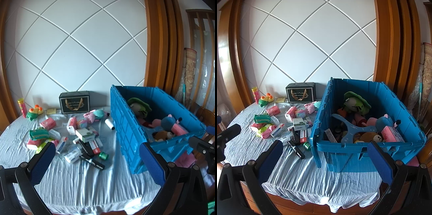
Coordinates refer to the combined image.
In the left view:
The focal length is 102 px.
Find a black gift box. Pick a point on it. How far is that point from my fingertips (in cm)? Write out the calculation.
Where the fingertips would meet: at (97, 139), depth ≈ 13.1 cm
Black gift box: at (75, 102), depth ≈ 87.9 cm
Forward = object depth − fingertip depth = 87.9 − 13.1 = 74.8 cm
Right of the fingertips ≈ -20.1 cm
Down from the fingertips ≈ -12.7 cm
Straight-line distance = √(forward² + right² + down²) = √(74.8² + (-20.1)² + (-12.7)²) = 78.5 cm
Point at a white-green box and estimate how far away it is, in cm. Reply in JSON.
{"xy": [85, 135], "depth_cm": 61.8}
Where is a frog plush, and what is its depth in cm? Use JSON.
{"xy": [33, 112], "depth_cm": 82.4}
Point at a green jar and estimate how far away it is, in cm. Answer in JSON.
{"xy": [103, 155], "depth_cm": 51.8}
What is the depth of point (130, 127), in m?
0.36
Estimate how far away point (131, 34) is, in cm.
71.8
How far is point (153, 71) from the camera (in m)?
0.83
